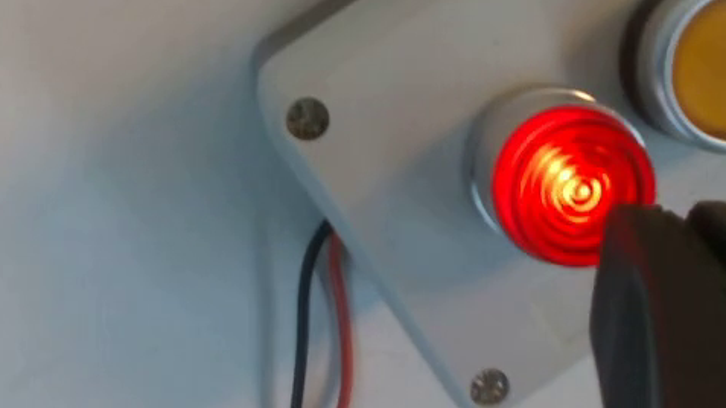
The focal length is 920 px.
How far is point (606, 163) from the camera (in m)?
0.136
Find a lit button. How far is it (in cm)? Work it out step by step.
Location: (571, 183)
Endpoints: (501, 230), (609, 110)
Size in the image = sqrt((609 - 501)^2 + (230 - 110)^2) = 161 px
Real size: about 2.4 cm
Distance = focal length * real size / size in the image = 920 * 2.4 / 161 = 13.7 cm
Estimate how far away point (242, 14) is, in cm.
21.2
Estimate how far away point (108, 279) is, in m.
0.217
